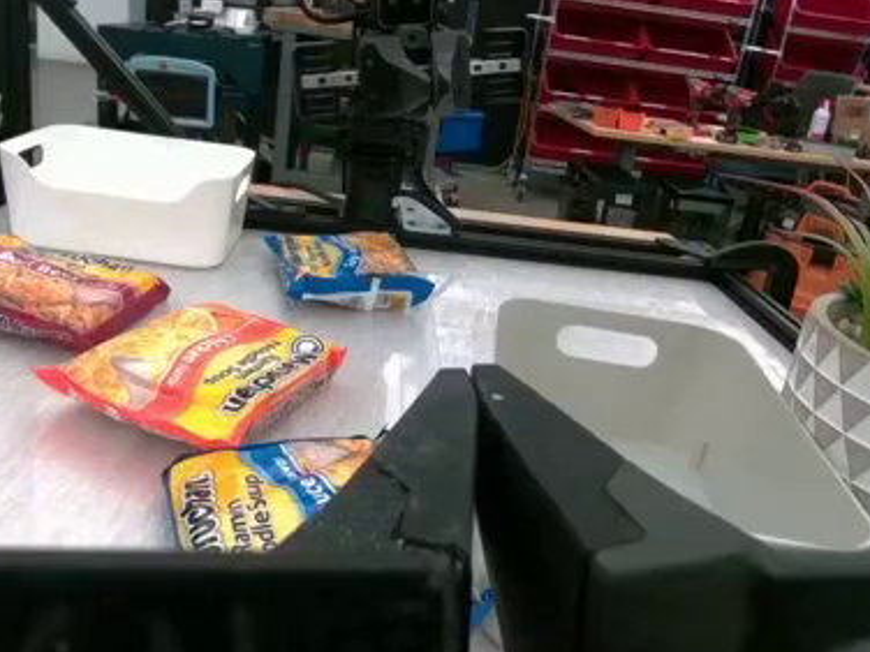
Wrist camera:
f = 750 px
For the fingertips to be even with the packet at (56, 297), the arm must advance 33.3 cm.
To reach the packet at (56, 297), the hand has to go left.
